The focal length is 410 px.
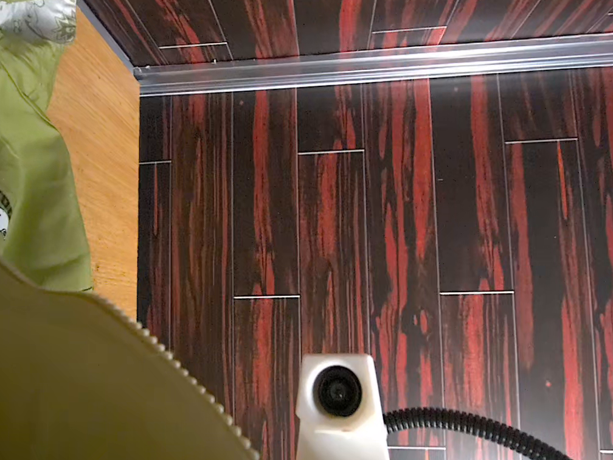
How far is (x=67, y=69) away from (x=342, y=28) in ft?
1.25

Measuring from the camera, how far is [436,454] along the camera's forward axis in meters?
0.62

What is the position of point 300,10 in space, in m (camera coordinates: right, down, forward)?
(-0.011, -0.280, 0.613)

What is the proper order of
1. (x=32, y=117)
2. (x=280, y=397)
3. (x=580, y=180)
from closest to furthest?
(x=32, y=117) < (x=280, y=397) < (x=580, y=180)

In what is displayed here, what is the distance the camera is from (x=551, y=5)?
63.1 cm

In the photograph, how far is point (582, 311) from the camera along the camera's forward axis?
651 mm

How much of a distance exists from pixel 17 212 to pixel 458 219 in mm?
601

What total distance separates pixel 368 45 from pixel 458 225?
304 millimetres

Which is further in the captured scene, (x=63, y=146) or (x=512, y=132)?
(x=512, y=132)

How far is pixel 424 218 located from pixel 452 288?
114 mm

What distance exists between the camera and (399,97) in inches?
28.66

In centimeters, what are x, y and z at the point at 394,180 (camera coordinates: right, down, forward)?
(14.4, -7.1, 70.1)

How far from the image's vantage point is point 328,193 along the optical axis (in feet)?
2.30

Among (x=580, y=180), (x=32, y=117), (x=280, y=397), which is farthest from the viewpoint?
(x=580, y=180)

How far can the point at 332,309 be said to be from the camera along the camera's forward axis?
2.185 feet

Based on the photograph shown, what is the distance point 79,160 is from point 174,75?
0.28m

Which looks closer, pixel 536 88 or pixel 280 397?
pixel 280 397

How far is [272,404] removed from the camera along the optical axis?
640 millimetres

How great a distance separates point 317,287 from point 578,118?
1.587 feet

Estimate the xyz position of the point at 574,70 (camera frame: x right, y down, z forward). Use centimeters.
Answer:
(42.9, -23.3, 72.7)

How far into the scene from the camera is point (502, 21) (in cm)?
66.0

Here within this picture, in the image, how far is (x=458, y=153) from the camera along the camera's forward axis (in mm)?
706

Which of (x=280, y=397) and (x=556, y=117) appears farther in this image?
(x=556, y=117)
